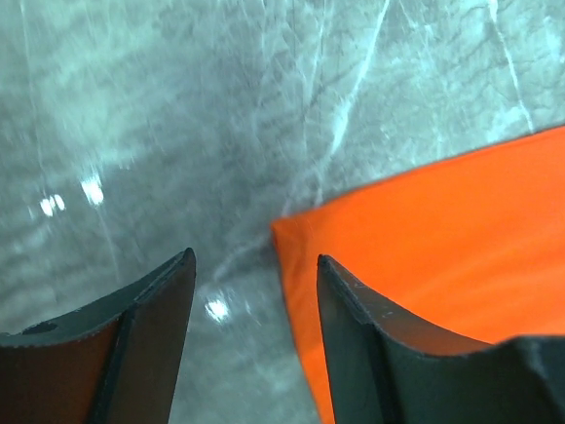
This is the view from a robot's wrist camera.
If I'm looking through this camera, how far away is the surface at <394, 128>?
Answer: 193mm.
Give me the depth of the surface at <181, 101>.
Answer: 161mm.
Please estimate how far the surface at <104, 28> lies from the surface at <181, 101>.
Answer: 40mm.
